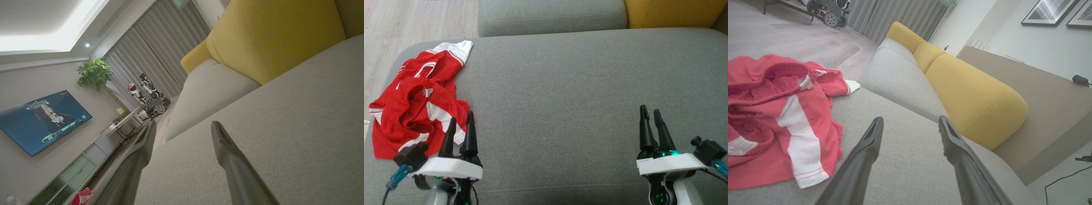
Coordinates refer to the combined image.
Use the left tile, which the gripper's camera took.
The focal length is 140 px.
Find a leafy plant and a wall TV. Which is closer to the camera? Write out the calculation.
Leafy plant: at (94, 71), depth ≈ 318.5 cm
Wall TV: at (42, 122), depth ≈ 208.1 cm
Comparison: 208.1 < 318.5
Answer: wall TV
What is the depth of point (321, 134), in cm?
19.9
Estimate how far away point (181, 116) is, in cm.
79.5
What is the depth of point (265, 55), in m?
0.518
